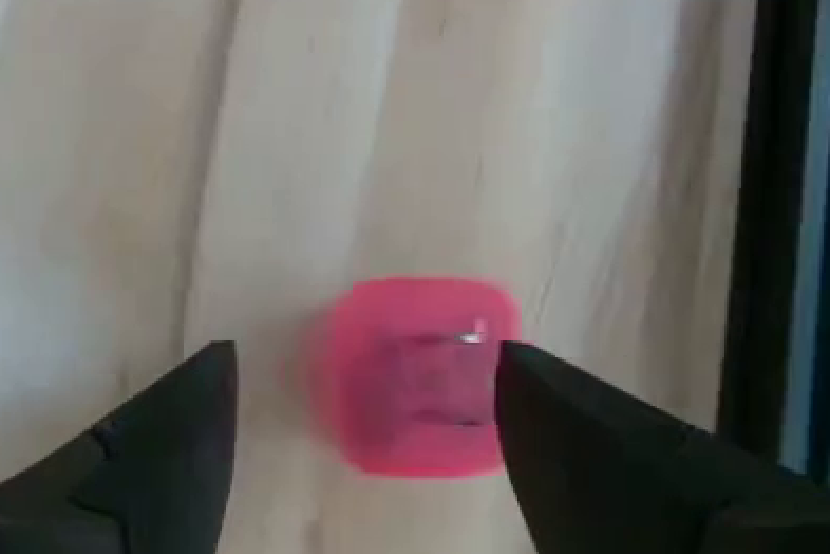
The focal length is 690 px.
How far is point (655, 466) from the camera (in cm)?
6.7
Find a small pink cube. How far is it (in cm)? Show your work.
Location: (415, 330)
Opposite edges: (417, 278), (417, 476)
Size in pixels = 476 - 278 = 198 px
Real size ≈ 4.1 cm
Distance from the camera = focal length * real size / size in pixels = 690 * 4.1 / 198 = 14.3 cm
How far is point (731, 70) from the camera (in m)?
0.18
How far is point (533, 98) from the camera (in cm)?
17.1
